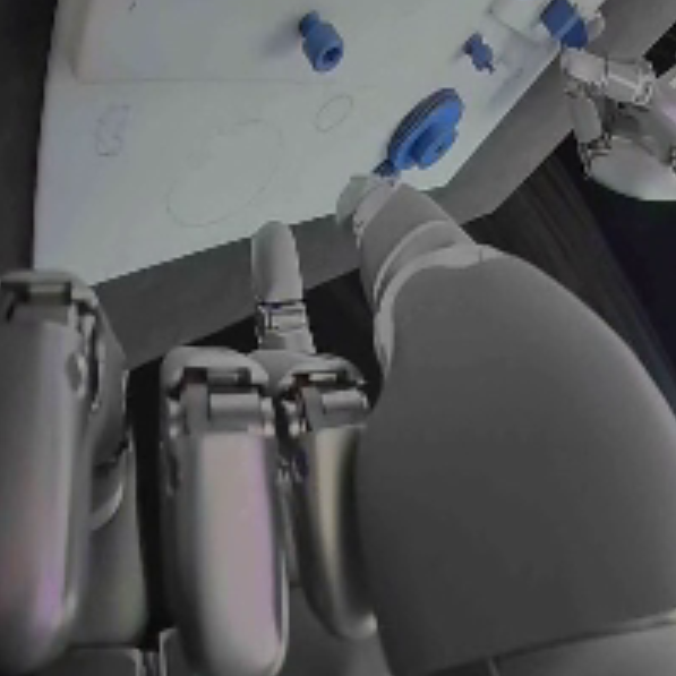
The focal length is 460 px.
What's the distance from my viewpoint to the point at <412, 110> in centimeters?
=> 26.8
what is distance of the point at <630, 42> to the camera
Answer in centimeters.
=> 44.9
Need to know the nearer one: the point at <307, 157> or the point at <110, 59>.
=> point at <110, 59>
Is the point at <416, 42> nearer than 40cm to the camera or not? Write 1 for yes and 0 for no.
=> 1
What distance is there between the point at <412, 110> and the point at <110, 130> in centimeters?
=> 18.9
The point at <110, 130> or the point at <555, 93>, which one's closer?
=> point at <110, 130>
